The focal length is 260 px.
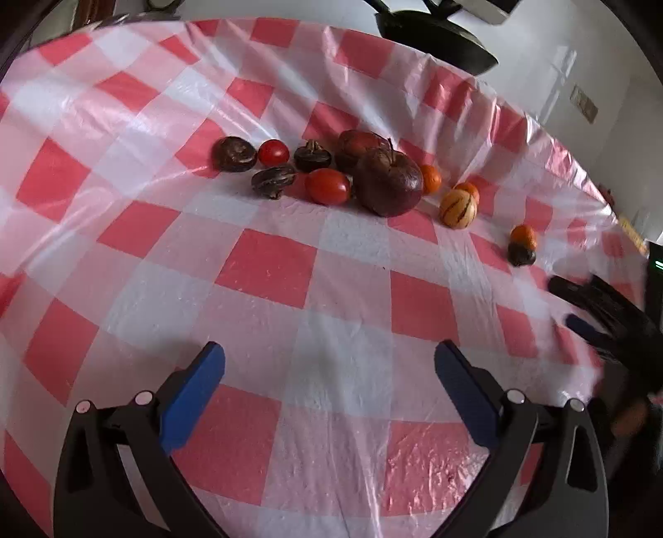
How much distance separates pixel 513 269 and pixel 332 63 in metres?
0.325

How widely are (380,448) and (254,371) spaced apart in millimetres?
75

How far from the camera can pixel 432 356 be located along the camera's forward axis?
0.490 ft

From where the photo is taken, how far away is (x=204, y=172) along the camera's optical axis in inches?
8.46

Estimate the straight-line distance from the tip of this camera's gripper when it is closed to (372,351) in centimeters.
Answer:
2.9

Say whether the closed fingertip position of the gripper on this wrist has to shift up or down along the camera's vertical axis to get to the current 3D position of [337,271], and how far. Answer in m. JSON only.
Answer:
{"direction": "up", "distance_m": 0.036}

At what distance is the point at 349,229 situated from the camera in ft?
0.690

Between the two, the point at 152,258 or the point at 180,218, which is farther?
the point at 180,218

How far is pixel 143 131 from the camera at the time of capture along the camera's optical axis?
0.468 feet

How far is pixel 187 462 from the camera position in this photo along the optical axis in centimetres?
7.6

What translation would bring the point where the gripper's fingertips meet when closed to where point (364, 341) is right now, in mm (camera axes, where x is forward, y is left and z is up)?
(14, -20, -6)

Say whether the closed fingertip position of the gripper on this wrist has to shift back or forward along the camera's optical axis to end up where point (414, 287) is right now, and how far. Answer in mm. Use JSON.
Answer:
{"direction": "forward", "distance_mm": 56}

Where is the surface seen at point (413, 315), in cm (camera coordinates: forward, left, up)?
(16.7, -5.7, -3.0)

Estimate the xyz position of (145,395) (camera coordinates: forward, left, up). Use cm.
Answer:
(6.1, 6.1, -4.1)

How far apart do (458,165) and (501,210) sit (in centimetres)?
9.6

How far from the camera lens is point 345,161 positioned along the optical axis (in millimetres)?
253

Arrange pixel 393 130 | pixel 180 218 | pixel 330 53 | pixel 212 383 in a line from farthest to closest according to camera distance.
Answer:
pixel 393 130 → pixel 330 53 → pixel 180 218 → pixel 212 383

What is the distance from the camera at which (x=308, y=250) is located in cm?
18.2

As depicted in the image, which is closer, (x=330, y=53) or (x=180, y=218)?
(x=180, y=218)

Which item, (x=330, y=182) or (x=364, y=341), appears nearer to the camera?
(x=364, y=341)

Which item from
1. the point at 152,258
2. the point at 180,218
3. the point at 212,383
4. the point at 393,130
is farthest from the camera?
the point at 393,130

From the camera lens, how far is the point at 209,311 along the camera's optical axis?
0.426ft

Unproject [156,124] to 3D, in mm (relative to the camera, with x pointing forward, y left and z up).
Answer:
(151, 147, 125)

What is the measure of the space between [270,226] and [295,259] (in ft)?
0.121

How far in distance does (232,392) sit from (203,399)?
1.01 inches

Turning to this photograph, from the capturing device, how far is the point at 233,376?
111mm

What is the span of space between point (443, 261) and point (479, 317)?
6.2 cm
